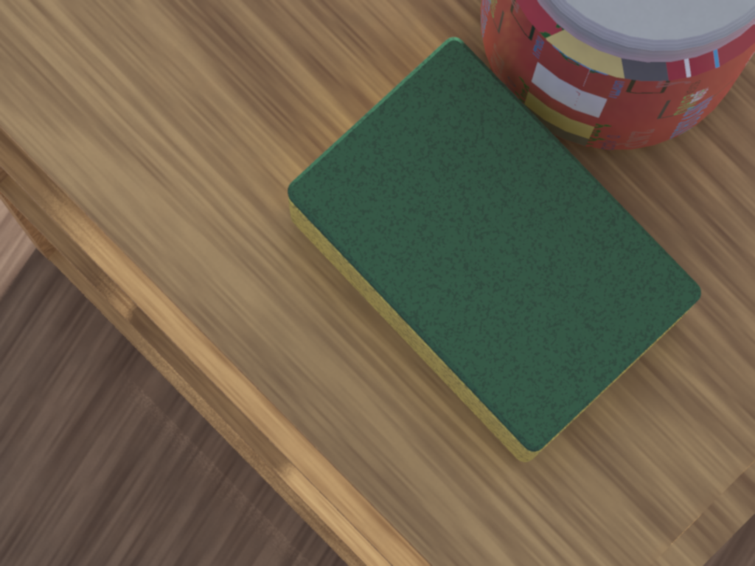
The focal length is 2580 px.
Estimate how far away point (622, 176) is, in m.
0.676
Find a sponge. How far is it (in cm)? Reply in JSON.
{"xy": [489, 248], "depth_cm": 63.4}
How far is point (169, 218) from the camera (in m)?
0.673
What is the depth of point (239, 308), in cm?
67.0
